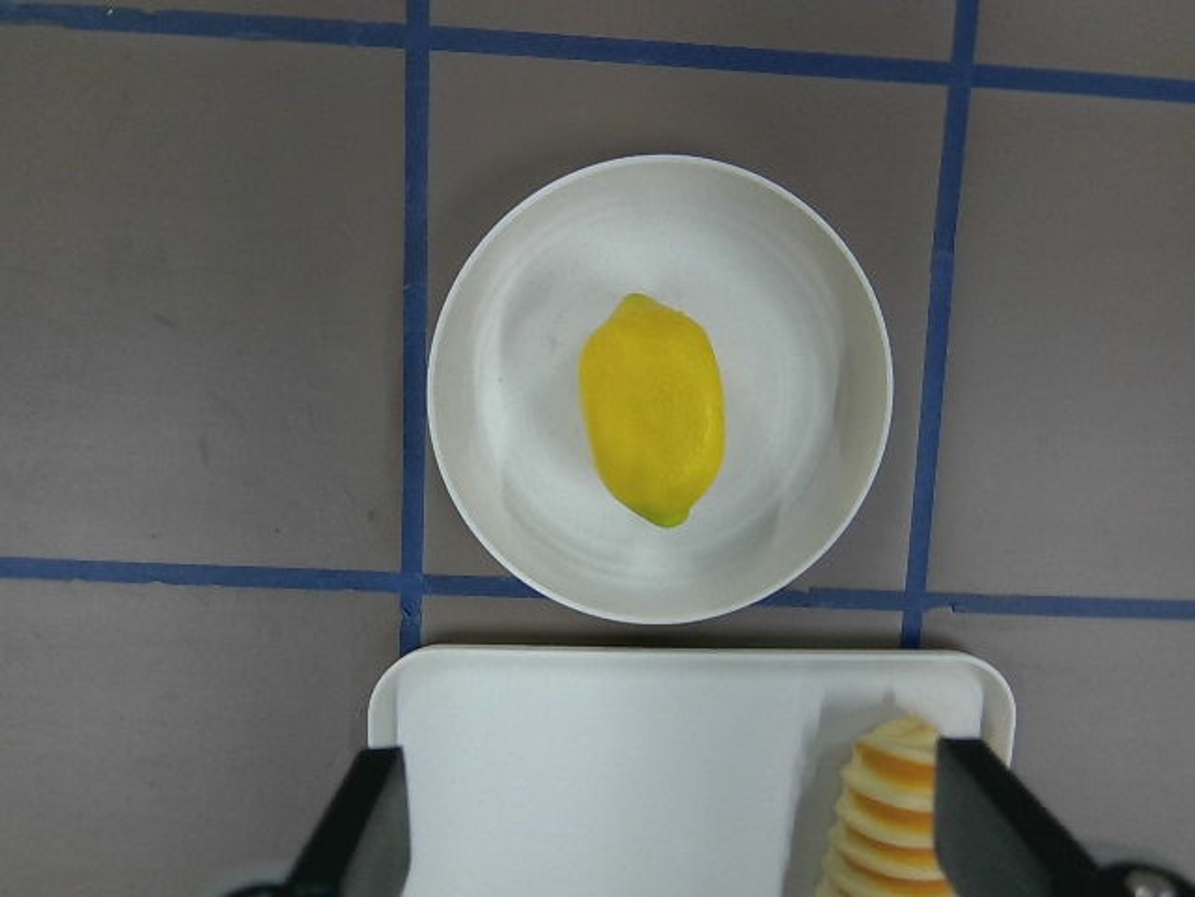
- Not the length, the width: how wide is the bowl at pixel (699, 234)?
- about 7.8 in
